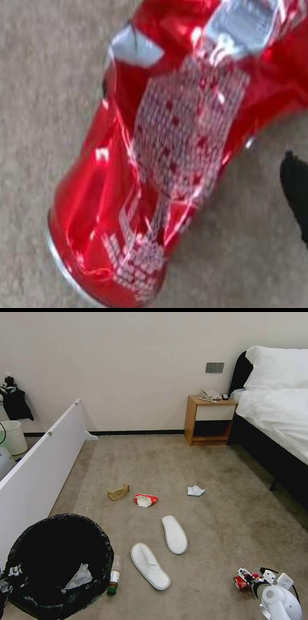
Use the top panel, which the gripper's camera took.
The distance from the camera to the crushed red can located at 191,109 is thirteen centimetres.
The 3D distance between the point at 114,117 and the point at 182,175 comes to three centimetres.
The distance from the camera to the point at 160,297 is eighteen centimetres.
The estimated depth of the point at 114,117 from the camera is thirteen centimetres.
Measured point to point, the crushed red can located at 191,109 and the point at 41,235 are ten centimetres apart.
Seen from the camera, the point at 40,196 lies at a depth of twenty centimetres.
